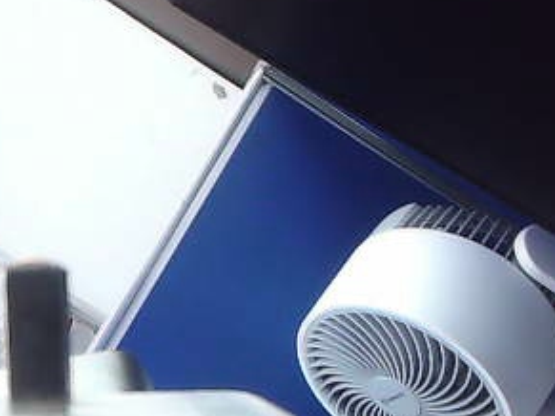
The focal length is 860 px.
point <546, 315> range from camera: 0.65 m
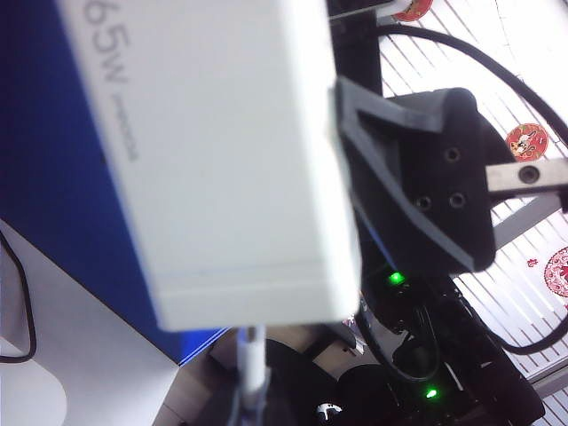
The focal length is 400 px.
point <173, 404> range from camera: 1.52 m
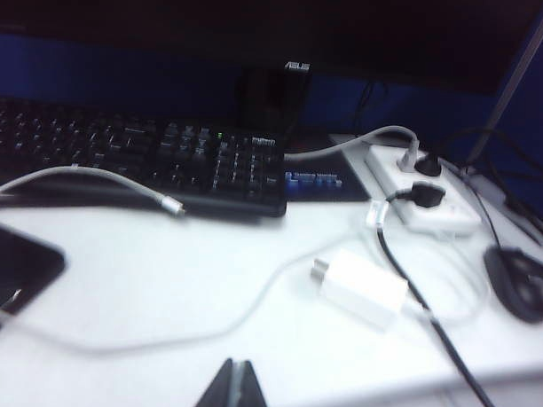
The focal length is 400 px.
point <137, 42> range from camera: 0.42 m
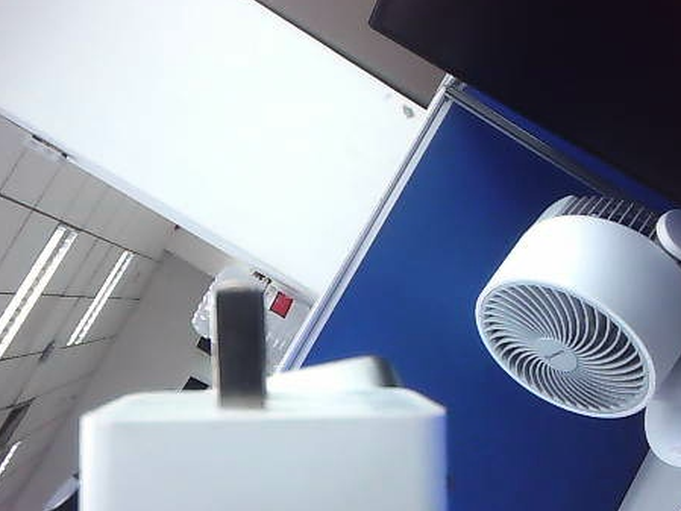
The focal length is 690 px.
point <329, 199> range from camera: 1.66 m
